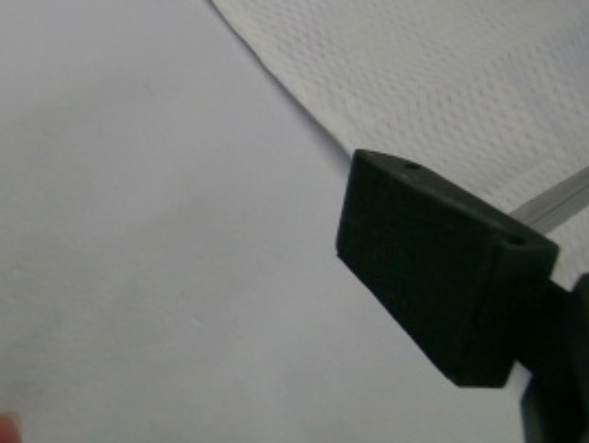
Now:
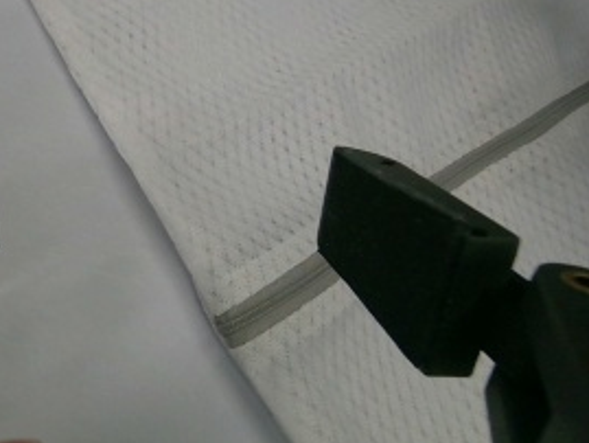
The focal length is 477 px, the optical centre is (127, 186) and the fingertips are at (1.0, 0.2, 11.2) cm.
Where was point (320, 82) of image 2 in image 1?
[488, 64]
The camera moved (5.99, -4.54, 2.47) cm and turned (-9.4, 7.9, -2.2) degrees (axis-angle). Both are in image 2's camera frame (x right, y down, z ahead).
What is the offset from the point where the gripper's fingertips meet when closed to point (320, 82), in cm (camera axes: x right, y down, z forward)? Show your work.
In image 1: (488, 64)
Lens distortion: small
Corrected for the turn = (488, 64) rotated by (9.4, -7.9, 2.2) degrees = (414, 4)
Shift in x = 414 − 320 = 94 px
Pixels from centre = 414 − 127 = 287 px
Depth = (focal length × move right − pixels from centre × move ahead) ÷ shift = (477 × 5.99 − 287 × 2.47) ÷ 94 = (2857.23 − 708.89) ÷ 94 = 2148.34 ÷ 94 = 22.9 cm
Right of the camera ≈ 9.4 cm
Down from the camera ≈ -5.1 cm
From the fingertips = (right, down, depth) − fingertips = (9.4, -5.1, 22.9) − (1.0, 0.2, 11.2) = (8.4, -5.3, 11.7) cm
If I closed now, would that point be between the fingertips? no
